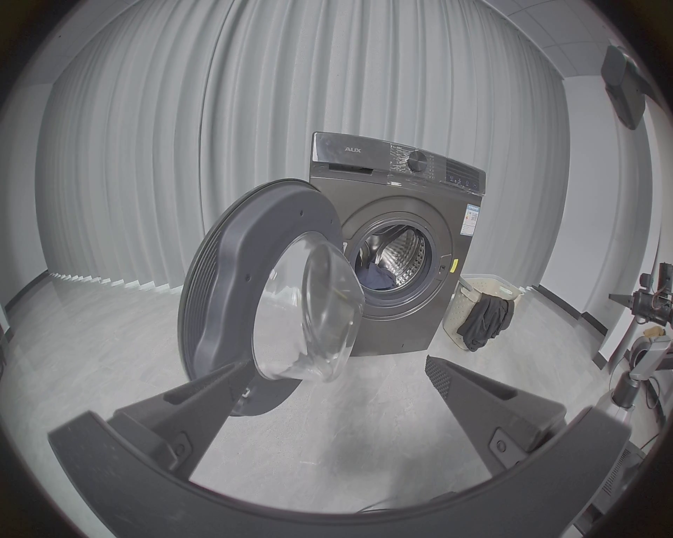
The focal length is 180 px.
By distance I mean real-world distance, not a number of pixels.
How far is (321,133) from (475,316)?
3.170 ft

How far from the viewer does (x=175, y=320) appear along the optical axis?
83.2 centimetres

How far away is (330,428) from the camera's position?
0.491 m

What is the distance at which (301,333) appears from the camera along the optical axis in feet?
0.788

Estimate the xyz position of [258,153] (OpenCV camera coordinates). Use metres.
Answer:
(-0.414, -0.619, 0.835)

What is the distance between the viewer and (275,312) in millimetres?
232

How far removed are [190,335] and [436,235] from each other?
2.212ft

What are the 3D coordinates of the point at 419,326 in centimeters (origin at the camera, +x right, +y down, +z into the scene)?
(36.1, 25.2, 73.3)

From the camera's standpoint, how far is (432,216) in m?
0.542

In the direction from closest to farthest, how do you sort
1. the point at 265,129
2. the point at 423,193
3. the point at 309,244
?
1. the point at 309,244
2. the point at 423,193
3. the point at 265,129

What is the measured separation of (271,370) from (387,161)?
0.553 m

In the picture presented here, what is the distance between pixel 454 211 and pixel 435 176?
143mm

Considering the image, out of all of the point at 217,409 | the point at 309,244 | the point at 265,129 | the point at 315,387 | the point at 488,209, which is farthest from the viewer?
the point at 488,209

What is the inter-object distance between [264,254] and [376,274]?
24.25 inches

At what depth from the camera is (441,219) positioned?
546 mm

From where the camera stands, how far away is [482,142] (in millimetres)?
898

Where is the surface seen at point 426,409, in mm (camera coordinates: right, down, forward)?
(353, 549, 553)

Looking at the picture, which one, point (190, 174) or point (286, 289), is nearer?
point (286, 289)

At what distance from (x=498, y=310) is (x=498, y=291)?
0.380 meters

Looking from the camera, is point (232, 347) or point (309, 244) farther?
point (309, 244)

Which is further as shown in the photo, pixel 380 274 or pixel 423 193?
pixel 380 274

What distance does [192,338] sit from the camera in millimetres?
155

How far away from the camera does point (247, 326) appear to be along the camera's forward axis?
0.670ft
